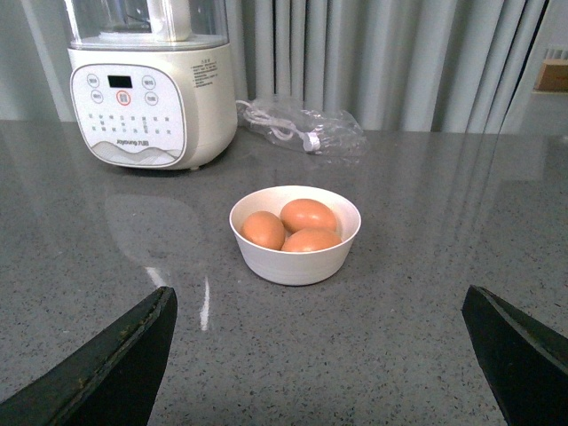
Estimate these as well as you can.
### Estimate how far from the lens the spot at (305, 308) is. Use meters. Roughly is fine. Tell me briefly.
The camera is separated from the spot at (305, 308) by 0.29 m.

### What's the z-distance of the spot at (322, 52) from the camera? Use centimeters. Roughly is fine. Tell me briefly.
The camera sees the spot at (322, 52) at a depth of 64 cm.

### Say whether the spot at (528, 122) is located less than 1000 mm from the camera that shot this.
Yes.

